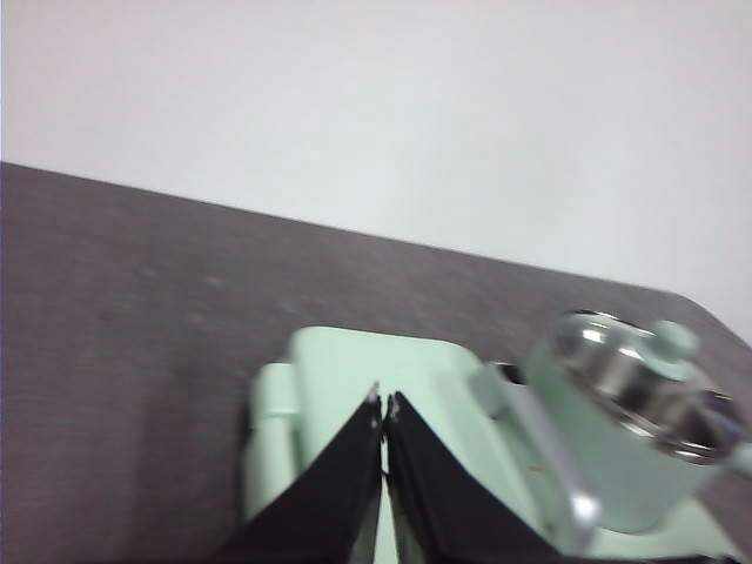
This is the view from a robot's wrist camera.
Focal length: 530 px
The scene depth at the lid is 41.7 cm.
Seen from the wrist camera, the lid is offset from the fingertips by 19.4 cm right.
